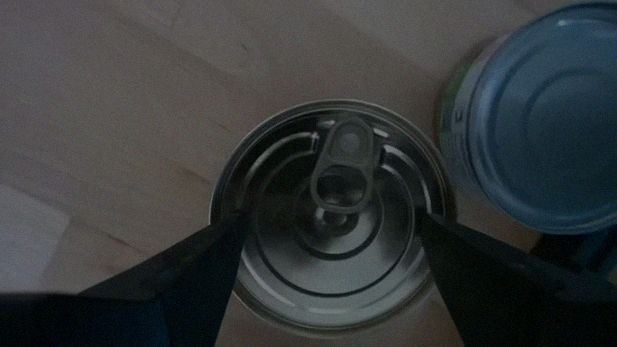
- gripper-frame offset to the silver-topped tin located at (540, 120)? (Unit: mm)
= right 82, up 32, forward 27
